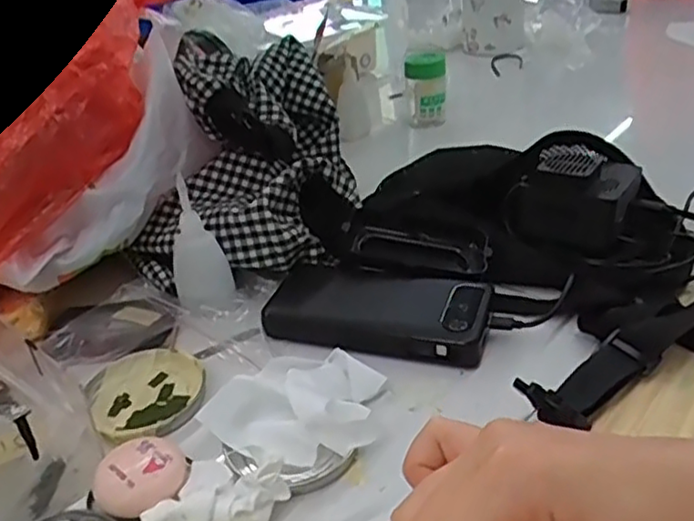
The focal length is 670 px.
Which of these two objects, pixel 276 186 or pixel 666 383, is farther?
pixel 276 186

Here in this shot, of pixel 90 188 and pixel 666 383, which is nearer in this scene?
pixel 666 383

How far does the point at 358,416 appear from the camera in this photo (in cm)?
38.2

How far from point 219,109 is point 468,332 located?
0.27 m

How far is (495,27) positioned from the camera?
1.08 m

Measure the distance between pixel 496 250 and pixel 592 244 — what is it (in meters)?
0.08

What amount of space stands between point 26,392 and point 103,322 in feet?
0.36

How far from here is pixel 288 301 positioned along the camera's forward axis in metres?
0.49

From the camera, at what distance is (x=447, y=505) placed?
7.58 inches

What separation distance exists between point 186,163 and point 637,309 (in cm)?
36.4

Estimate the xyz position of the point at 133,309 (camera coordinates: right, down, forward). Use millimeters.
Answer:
(-165, 38, 519)

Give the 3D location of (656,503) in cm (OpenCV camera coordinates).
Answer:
(8.3, 6.5, 18.1)

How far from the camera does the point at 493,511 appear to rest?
18.2 centimetres

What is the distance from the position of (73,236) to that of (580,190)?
1.269 ft

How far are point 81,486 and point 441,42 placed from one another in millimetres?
996

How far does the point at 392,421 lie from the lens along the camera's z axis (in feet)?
1.32

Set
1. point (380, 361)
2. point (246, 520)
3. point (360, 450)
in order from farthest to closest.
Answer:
point (380, 361), point (360, 450), point (246, 520)

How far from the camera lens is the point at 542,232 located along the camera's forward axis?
0.54 m

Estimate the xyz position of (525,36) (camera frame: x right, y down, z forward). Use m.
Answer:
(0.295, -0.370, 1.111)

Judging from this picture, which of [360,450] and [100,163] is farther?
[100,163]

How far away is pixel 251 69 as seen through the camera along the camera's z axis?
597mm

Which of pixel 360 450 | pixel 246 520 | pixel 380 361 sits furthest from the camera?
pixel 380 361

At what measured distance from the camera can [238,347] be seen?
0.47m
